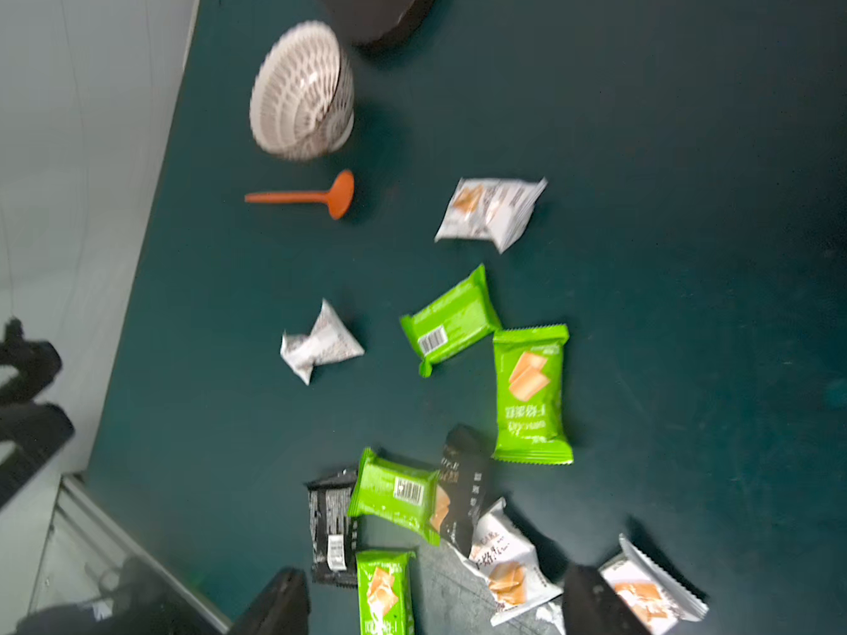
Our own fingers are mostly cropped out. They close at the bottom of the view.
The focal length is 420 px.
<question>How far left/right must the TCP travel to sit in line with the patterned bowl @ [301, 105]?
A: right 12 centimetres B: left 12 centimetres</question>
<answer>B</answer>
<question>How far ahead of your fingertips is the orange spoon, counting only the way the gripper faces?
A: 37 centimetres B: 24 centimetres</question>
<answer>A</answer>
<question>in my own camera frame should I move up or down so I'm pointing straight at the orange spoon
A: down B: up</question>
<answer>B</answer>
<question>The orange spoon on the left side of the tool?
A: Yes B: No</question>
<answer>A</answer>
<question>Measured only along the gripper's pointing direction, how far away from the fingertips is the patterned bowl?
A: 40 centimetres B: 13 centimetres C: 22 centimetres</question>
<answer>A</answer>
